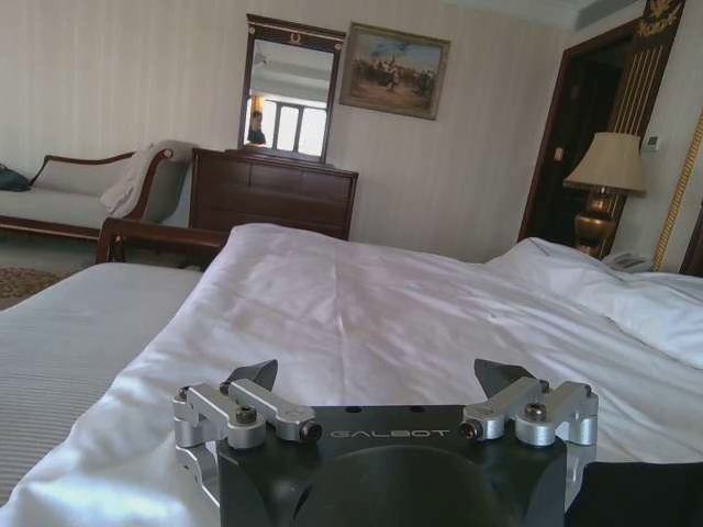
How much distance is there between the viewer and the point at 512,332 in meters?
0.946

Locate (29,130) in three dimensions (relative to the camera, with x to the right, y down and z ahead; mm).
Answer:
(-2457, -1051, 3244)

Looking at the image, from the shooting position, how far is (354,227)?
145.55 inches

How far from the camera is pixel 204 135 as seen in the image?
3393 mm

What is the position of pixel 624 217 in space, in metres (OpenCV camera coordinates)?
(1.644, -0.311, 2.617)

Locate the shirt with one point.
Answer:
(648, 494)

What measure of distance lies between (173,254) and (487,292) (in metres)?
2.820

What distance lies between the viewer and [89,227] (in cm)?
281.1

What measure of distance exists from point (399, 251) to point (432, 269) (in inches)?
9.96

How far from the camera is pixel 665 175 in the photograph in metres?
2.349

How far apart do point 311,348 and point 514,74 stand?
11.839 feet

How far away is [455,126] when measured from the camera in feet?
11.750

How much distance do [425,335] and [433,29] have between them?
3286mm

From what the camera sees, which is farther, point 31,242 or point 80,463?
point 31,242

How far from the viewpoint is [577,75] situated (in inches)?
135.49

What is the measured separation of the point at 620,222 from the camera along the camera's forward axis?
2.642 meters

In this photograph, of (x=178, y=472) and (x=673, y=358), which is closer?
(x=178, y=472)

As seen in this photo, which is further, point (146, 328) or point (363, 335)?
point (146, 328)
